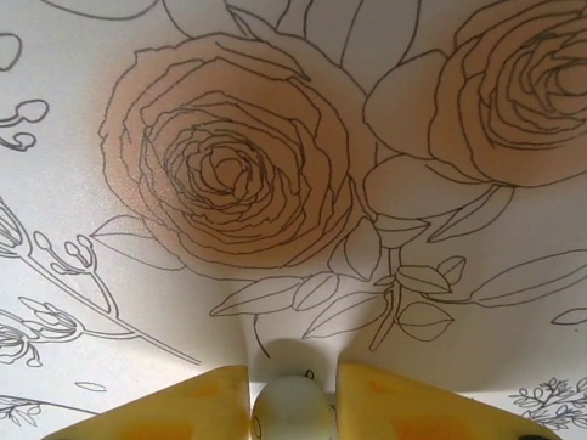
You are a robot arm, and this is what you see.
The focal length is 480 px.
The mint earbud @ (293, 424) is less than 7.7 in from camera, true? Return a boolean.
True
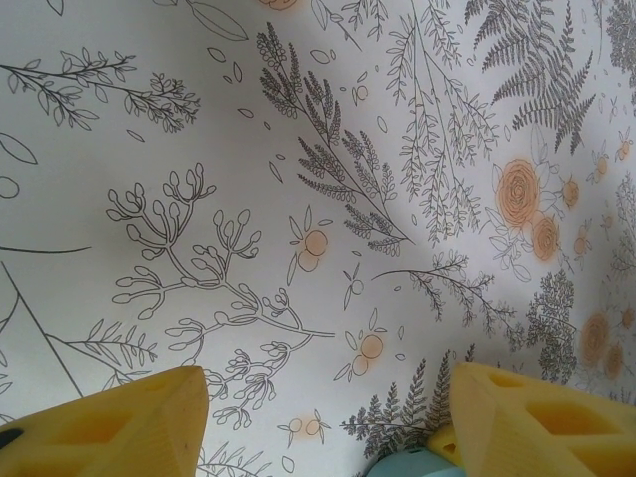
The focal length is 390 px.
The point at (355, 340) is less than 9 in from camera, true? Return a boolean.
True
